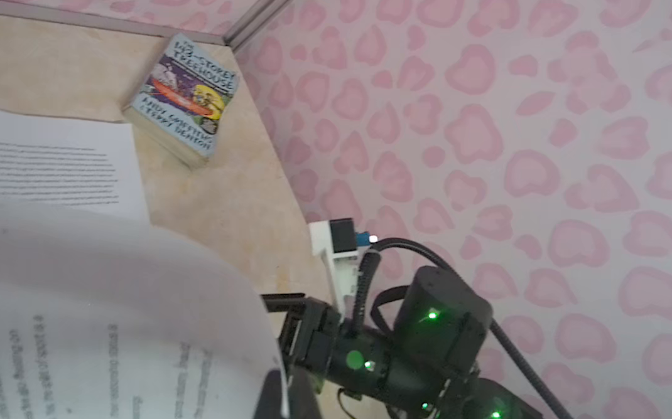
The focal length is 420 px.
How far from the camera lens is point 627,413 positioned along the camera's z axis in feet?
2.23

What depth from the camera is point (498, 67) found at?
0.65 metres

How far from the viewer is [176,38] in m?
0.63

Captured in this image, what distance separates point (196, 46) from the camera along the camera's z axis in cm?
65.6

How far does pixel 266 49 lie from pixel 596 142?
570 millimetres

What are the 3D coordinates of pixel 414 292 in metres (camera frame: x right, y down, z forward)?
(0.065, 0.065, 0.390)

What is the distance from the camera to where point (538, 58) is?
0.62 meters

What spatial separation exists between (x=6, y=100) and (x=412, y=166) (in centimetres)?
58.7

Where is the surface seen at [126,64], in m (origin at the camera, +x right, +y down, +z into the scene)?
(-0.303, -0.196, 0.557)

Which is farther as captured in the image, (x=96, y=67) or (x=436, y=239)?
(x=436, y=239)

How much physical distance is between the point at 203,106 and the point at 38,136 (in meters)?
0.24

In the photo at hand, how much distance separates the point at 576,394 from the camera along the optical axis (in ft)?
2.31

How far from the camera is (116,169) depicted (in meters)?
0.49

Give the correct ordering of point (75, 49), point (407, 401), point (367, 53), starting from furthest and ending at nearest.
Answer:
point (367, 53) → point (75, 49) → point (407, 401)

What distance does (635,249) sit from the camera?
0.63m

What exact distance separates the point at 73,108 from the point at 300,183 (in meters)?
0.45

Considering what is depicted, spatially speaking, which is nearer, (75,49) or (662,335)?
(75,49)

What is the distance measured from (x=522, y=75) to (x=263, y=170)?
1.399 feet

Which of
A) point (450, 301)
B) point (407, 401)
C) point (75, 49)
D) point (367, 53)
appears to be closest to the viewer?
point (450, 301)

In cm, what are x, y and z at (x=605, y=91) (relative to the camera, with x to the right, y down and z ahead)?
(35.7, -15.2, 59.9)

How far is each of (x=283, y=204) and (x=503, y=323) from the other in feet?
1.29

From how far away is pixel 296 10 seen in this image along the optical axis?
761mm
